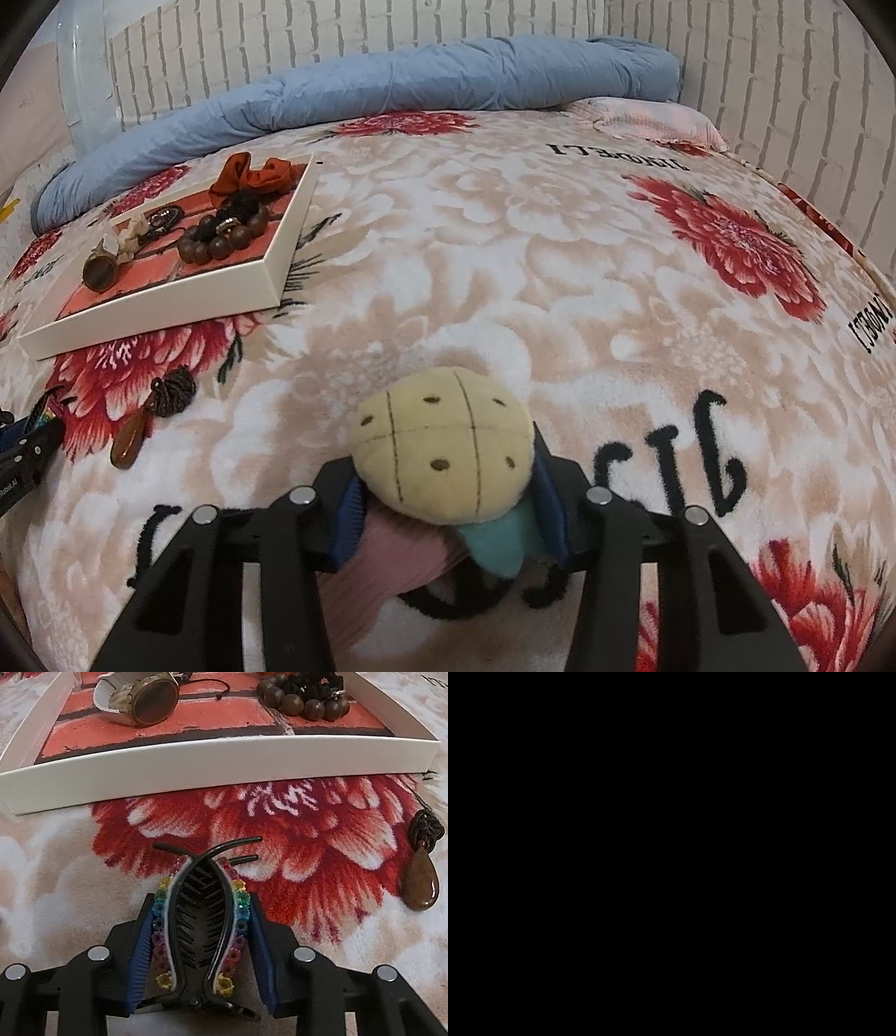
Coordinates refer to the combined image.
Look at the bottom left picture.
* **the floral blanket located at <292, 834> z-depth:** 15.5 cm
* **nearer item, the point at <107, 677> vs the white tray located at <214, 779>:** the white tray located at <214, 779>
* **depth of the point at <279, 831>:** 15.6 cm
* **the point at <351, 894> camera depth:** 13.3 cm
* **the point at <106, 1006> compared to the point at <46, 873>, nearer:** the point at <106, 1006>
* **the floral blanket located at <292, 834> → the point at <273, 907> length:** 4.7 cm
